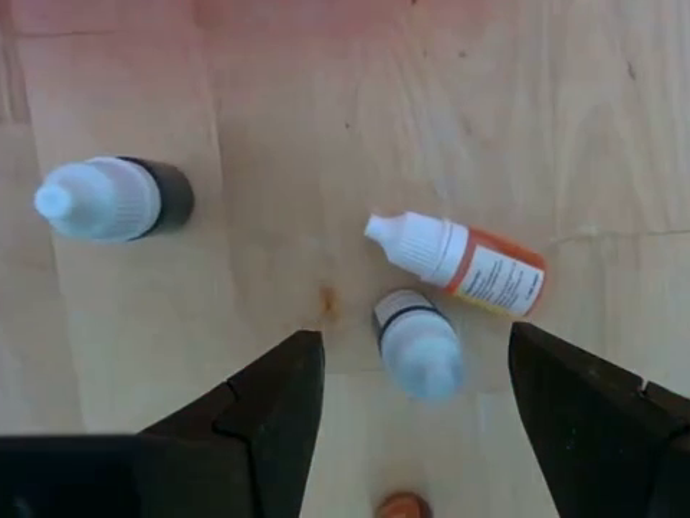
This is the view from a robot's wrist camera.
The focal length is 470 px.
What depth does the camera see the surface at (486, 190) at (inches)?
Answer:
About 5.0 inches.
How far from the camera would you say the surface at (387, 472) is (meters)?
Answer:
About 0.138 meters.
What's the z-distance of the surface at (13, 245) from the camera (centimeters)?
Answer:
About 12.6 centimeters.
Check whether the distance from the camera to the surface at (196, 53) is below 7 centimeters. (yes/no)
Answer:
No.
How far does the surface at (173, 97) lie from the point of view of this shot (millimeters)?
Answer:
About 121 millimeters.
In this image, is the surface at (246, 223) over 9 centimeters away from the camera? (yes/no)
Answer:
Yes.
